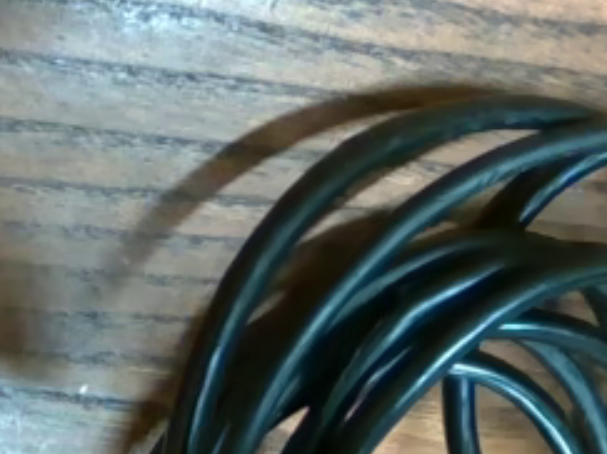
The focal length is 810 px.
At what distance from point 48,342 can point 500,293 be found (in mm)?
60

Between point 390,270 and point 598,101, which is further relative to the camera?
point 598,101

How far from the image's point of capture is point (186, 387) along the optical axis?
101mm

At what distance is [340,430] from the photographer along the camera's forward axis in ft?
0.348

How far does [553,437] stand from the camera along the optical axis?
12.5 centimetres

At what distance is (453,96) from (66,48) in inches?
2.11

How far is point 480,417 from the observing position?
0.138 metres

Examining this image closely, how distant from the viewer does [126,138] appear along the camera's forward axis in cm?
10.1

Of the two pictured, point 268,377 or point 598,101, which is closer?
point 268,377

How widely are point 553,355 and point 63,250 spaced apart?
0.072 meters

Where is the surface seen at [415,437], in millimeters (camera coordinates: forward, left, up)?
(136, -18, -35)

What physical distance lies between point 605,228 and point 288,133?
0.059 m

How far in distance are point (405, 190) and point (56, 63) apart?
5.0 cm

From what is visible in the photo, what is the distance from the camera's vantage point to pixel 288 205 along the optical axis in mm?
106

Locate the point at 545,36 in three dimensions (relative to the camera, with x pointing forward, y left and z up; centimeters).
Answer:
(12.0, -3.4, 2.7)

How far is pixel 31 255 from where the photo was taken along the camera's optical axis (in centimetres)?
10.1

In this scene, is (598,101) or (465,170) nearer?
(465,170)

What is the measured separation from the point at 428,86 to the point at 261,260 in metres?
0.034

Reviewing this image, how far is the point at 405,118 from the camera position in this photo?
4.40 inches

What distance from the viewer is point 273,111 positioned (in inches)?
4.22

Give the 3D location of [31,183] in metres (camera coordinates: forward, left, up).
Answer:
(0.098, 0.034, 0.005)
